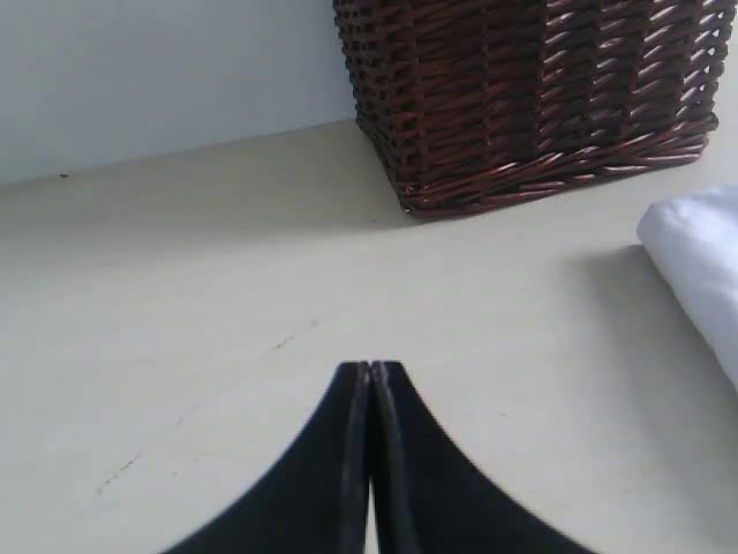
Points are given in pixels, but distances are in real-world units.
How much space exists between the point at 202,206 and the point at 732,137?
498 mm

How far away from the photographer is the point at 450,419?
315 mm

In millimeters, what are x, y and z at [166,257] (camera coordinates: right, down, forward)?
(-171, 6, 485)

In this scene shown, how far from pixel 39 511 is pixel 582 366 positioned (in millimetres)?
309

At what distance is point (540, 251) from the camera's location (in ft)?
1.398

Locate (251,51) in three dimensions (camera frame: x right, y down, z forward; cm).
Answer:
(-12.1, -21.1, 60.2)

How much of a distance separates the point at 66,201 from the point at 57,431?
0.321m

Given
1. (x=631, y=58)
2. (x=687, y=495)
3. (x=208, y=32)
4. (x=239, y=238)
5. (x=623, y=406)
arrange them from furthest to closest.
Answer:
(x=208, y=32), (x=239, y=238), (x=631, y=58), (x=623, y=406), (x=687, y=495)

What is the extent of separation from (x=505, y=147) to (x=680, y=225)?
139mm

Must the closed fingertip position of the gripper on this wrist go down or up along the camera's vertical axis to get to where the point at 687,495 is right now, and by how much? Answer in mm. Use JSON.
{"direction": "down", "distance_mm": 81}

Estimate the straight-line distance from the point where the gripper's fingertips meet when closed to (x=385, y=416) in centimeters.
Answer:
2.8

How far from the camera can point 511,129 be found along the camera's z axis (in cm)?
43.6

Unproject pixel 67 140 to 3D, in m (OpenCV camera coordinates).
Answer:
(-0.329, -0.122, 0.629)

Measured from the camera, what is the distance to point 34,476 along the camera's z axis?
1.060ft

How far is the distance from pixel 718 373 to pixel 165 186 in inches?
20.09

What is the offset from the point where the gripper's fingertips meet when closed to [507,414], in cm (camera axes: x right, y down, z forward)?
(7.6, 5.8, 19.2)

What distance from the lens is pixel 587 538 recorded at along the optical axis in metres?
0.255

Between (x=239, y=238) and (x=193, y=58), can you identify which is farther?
(x=193, y=58)

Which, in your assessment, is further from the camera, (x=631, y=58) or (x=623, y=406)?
(x=631, y=58)

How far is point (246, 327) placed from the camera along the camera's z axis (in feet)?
1.315

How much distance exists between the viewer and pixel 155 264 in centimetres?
47.9

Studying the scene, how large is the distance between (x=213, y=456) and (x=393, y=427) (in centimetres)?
26.0

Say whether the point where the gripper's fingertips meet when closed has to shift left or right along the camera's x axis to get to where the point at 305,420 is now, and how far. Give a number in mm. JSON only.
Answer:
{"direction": "left", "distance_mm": 37}

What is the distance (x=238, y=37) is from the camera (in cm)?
59.0

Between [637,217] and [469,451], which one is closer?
[469,451]

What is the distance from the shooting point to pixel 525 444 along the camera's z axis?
29.6 centimetres

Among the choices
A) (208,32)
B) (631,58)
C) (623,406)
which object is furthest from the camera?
(208,32)
